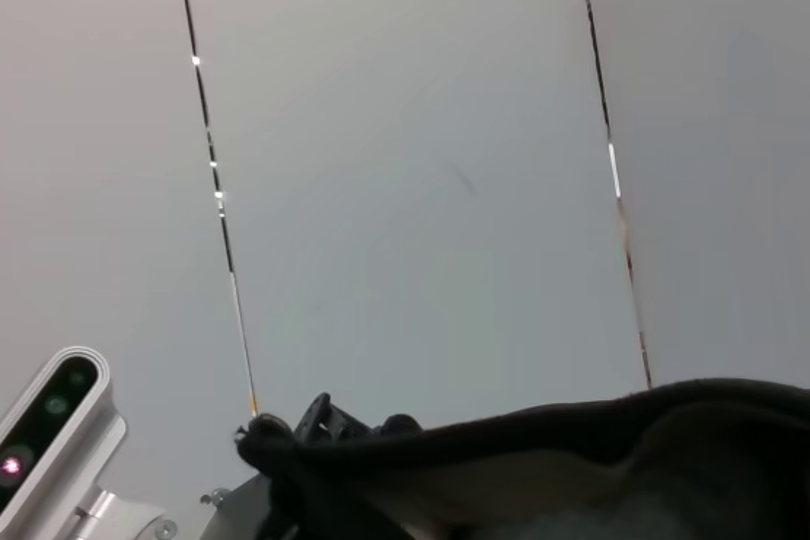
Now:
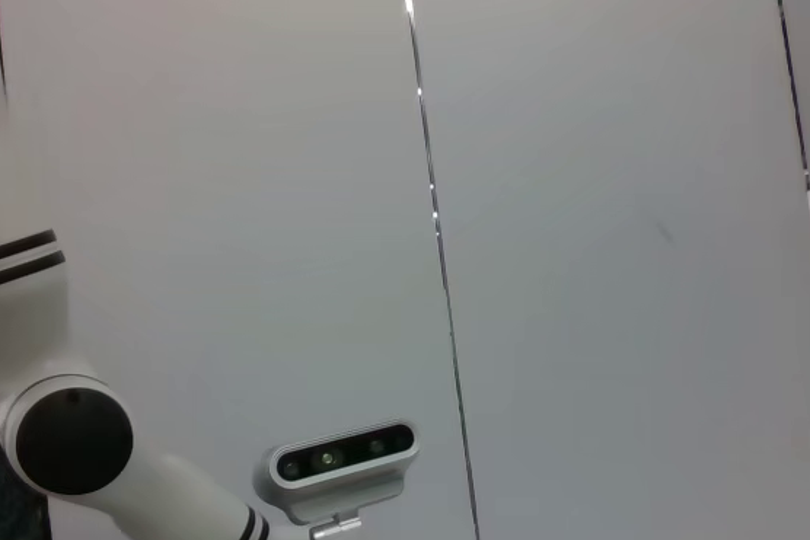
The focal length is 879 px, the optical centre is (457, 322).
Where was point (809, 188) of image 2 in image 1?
[610, 135]
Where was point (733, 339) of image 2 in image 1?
[539, 292]
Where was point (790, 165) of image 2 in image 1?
[592, 111]
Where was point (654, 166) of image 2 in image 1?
[455, 109]
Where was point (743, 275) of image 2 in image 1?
[548, 225]
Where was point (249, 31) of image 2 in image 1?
out of view
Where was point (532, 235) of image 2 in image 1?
[324, 181]
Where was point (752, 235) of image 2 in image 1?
[556, 183]
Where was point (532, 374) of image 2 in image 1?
[328, 334]
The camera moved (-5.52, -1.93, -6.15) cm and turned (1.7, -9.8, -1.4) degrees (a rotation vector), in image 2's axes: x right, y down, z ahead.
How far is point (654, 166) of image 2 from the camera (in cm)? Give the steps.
In image 1: (455, 109)
Lens distortion: small
With the camera's turn undone = (455, 109) rotated by (-1.7, 9.8, 1.4) degrees = (611, 135)
Shift in x = 611 − 654 = -43 px
Pixels from centre = 611 − 457 = 154 px
Depth = (focal length × move right − pixels from centre × move ahead) / shift = (879 × (-5.52) − 154 × (-6.15)) / (-43) = (-4852.08 − (-947.1)) / (-43) = -3904.98 / (-43) = 90.8 cm
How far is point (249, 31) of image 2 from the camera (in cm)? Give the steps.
In image 1: out of view, so can't triangulate
Depth ≈ 86.3 cm
